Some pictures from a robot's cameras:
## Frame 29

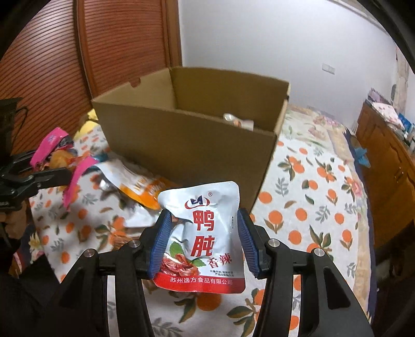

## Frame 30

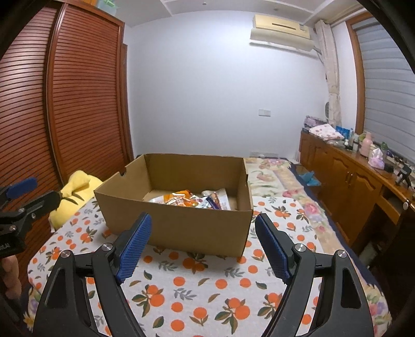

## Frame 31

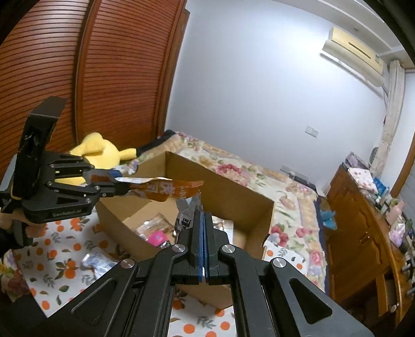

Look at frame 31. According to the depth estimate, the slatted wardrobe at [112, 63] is 66 cm from the camera.
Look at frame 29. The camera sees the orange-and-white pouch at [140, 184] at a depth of 20 cm.
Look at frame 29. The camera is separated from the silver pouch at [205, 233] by 11 cm.
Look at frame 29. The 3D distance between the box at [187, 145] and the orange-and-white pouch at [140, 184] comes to 9 cm.
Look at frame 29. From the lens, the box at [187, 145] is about 17 cm away.
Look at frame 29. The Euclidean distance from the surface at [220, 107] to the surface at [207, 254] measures 34 cm.
